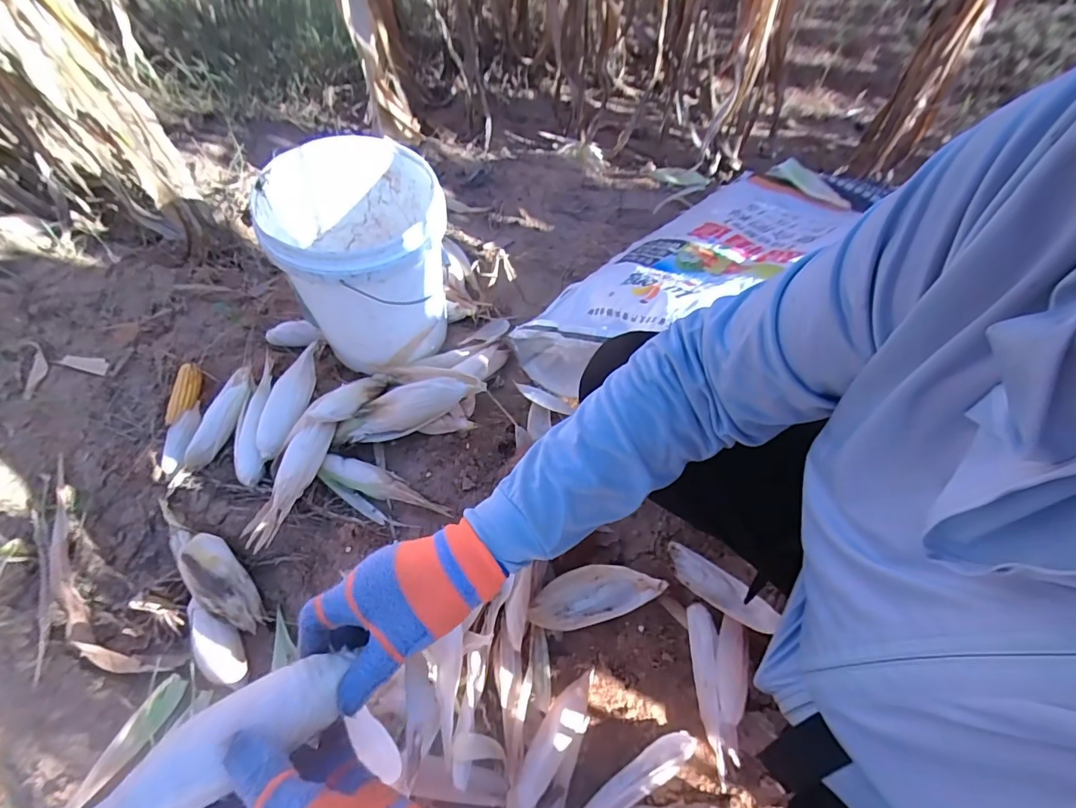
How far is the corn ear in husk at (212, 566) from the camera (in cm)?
79.9
